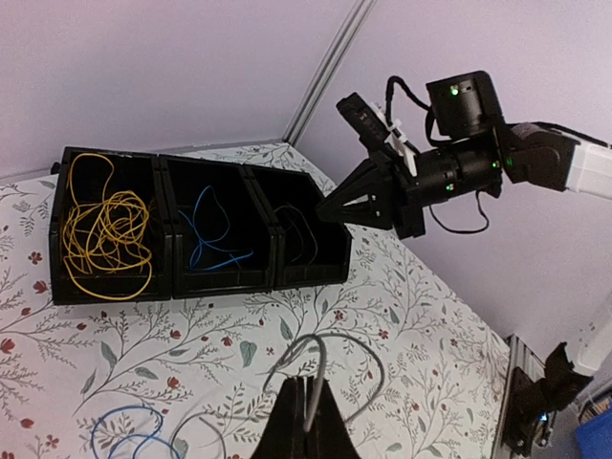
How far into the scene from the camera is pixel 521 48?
1.560 feet

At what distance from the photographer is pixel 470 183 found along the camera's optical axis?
30.4cm

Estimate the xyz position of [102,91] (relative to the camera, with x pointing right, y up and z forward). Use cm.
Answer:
(-28.8, 19.2, 38.1)

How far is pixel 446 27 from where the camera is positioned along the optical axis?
0.550 meters

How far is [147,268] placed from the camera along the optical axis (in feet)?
0.980

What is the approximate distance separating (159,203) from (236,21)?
1.145 feet

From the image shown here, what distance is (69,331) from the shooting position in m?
0.243

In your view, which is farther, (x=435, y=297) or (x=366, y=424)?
(x=435, y=297)

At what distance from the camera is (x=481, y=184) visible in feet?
0.998

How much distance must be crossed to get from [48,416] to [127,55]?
0.442 meters

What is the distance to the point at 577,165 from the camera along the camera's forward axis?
0.797 feet

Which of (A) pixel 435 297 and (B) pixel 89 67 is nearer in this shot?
(B) pixel 89 67

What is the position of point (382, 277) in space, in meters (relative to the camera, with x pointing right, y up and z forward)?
(0.137, -0.090, 0.546)

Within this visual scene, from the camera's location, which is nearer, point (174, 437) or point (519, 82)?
point (174, 437)

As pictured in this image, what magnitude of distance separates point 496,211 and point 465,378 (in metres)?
0.342

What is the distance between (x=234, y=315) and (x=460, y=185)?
282 millimetres

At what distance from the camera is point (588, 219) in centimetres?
47.7
